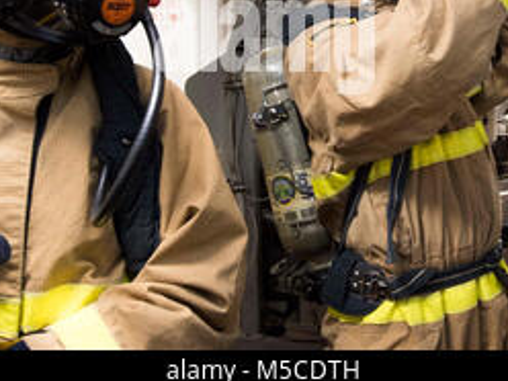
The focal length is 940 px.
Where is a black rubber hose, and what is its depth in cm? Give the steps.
Location: (142, 136)
Endpoints: (103, 224), (150, 15)
Size in the image = √((150 − 103)² + (224 − 15)²) = 214 px
Real size ≈ 29.3 cm
Depth = focal length × real size / size in the image = 940 × 29.3 / 214 = 128.7 cm
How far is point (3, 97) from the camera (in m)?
1.304
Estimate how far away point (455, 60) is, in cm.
144.5
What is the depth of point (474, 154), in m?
1.725
